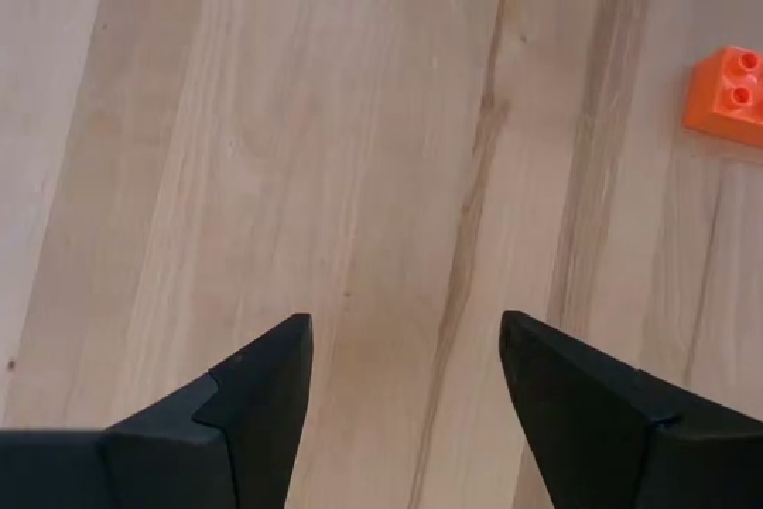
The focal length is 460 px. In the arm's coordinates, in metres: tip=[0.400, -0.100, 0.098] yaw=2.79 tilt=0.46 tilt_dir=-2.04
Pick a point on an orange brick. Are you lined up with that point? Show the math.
Orange brick: pixel (750, 86)
Going straight down, the gripper lands at: (374, 324)
Gap right in the picture ≈ 0.164 m
Gap up in the picture ≈ 0.104 m
Picture right, in the arm's axes = (cos(yaw), sin(yaw)) = (cos(2.79), sin(2.79)) = (-0.939, 0.344)
Picture up, in the arm's axes = (-sin(yaw), cos(yaw)) = (-0.344, -0.939)
Move = gap right × picture right + gap up × picture up = 0.164 × (-0.939, 0.344) + 0.104 × (-0.344, -0.939) = (-0.190, -0.041) m
Goal = tip + move = (0.400, -0.100) + (-0.190, -0.041) = (0.210, -0.141) m
Length of the move = √((-0.190)² + (-0.041)²) = 0.194 m
Lined up (within 0.02 m)? 0.194 ≥ 0.02, so no
